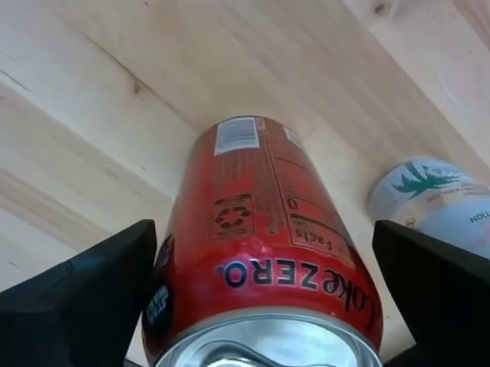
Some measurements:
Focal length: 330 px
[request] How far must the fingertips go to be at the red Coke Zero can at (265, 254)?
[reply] 34 millimetres.
